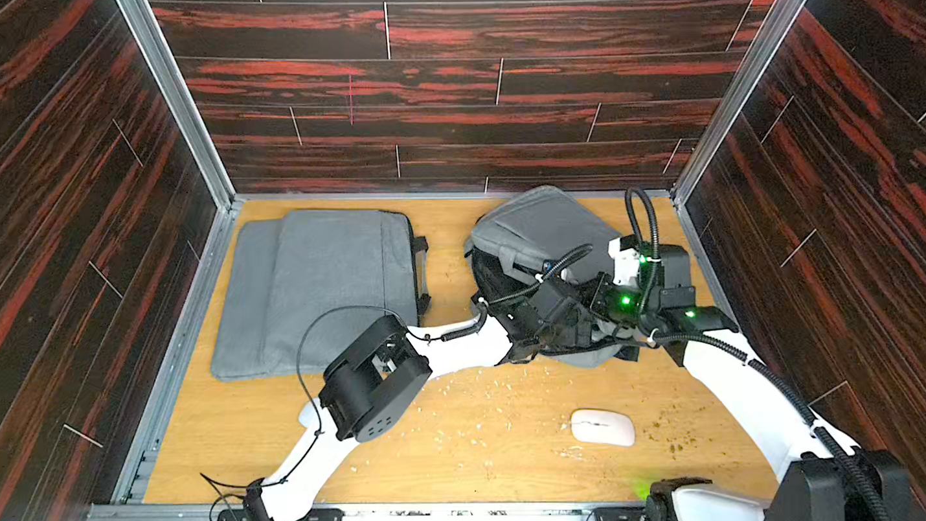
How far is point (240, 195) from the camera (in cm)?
126.9
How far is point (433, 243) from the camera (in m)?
1.15
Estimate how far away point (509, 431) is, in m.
0.85
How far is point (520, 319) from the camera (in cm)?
74.9
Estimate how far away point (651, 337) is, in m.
0.61
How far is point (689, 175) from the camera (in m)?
1.17
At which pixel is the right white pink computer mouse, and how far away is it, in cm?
(607, 427), 83.9 cm
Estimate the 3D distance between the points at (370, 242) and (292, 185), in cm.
31.0
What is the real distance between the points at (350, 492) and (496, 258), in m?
0.50
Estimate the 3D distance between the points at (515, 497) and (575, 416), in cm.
18.1
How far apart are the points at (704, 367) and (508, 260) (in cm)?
43.3
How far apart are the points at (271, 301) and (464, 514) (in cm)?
52.4
